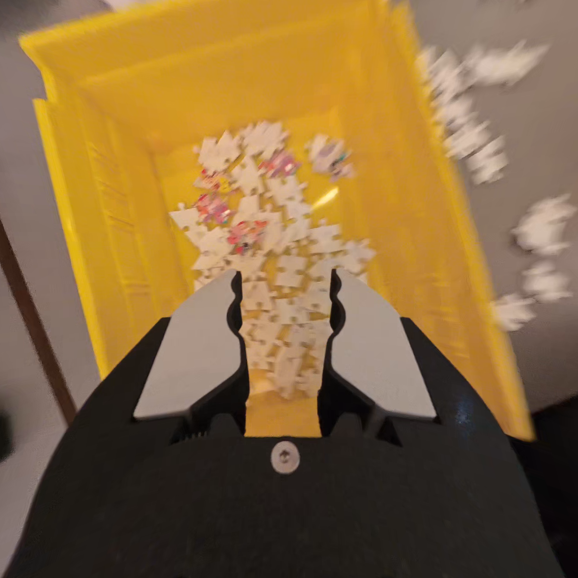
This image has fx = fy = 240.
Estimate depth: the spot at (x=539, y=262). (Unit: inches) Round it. It's about 9 inches away.
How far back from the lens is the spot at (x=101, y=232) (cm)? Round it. About 15 centimeters from the camera.
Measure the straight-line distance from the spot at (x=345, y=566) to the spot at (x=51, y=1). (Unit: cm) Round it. 46 centimeters
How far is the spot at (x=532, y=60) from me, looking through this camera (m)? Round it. Estimated at 0.23 meters.
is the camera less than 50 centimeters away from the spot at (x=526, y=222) yes
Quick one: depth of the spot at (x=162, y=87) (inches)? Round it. It's roughly 7 inches from the lens.
